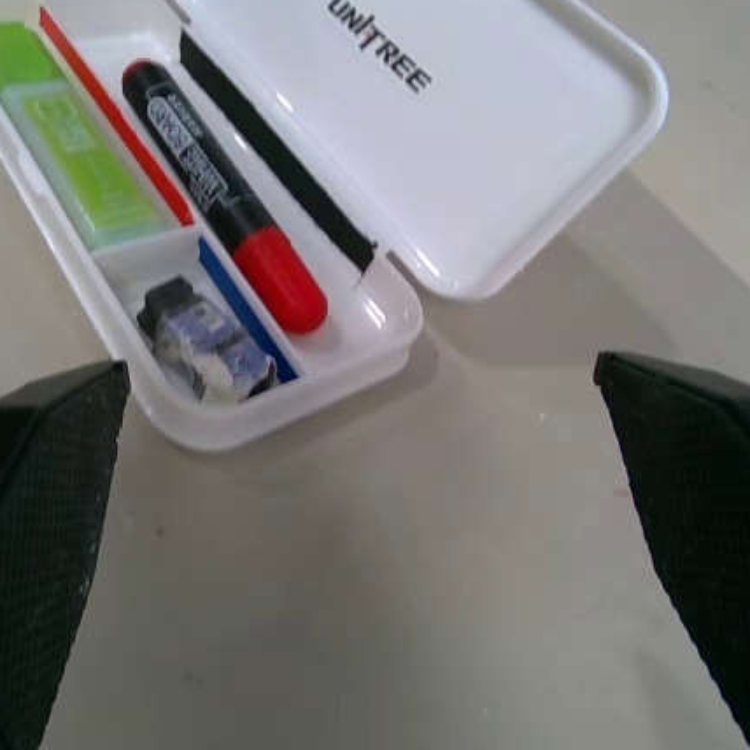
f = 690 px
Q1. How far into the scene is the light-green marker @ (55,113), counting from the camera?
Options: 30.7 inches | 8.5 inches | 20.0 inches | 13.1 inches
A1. 8.5 inches

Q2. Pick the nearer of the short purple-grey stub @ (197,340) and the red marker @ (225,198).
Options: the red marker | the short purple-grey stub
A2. the short purple-grey stub

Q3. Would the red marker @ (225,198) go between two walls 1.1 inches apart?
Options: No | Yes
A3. Yes

